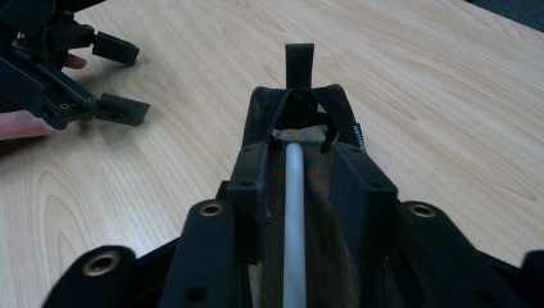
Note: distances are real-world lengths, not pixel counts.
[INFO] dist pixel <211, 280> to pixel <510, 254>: 8.3 inches
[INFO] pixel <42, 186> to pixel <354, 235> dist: 10.3 inches
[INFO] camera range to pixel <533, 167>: 8.2 inches
